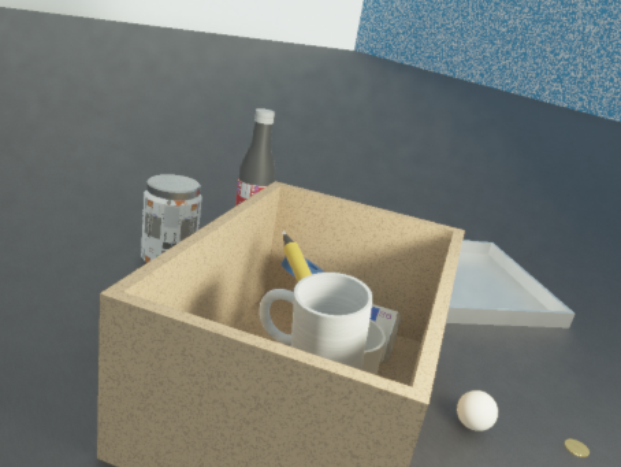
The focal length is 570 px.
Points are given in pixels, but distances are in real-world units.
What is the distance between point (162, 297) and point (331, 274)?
15.9 cm

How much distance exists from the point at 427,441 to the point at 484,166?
142.4 cm

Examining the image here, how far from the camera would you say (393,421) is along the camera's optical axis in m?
0.39

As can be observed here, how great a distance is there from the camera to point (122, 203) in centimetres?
106.5

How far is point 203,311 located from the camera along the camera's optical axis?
2.028 feet

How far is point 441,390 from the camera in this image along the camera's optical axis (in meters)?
0.68

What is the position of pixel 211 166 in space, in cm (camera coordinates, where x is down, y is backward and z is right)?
(-16.2, -137.5, -24.1)

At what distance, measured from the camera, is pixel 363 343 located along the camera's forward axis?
515 millimetres

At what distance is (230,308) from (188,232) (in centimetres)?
18.5

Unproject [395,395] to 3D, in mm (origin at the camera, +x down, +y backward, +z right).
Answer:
(110, -385, 58)

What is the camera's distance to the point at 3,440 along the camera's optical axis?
50.2 cm

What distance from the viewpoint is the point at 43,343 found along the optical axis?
0.64 m

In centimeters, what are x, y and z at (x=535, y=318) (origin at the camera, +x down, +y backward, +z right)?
(13.1, -87.5, 34.7)

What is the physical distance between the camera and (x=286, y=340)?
1.804ft

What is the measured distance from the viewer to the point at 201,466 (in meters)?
0.46

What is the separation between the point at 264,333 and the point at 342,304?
208 mm

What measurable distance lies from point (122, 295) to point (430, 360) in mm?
244
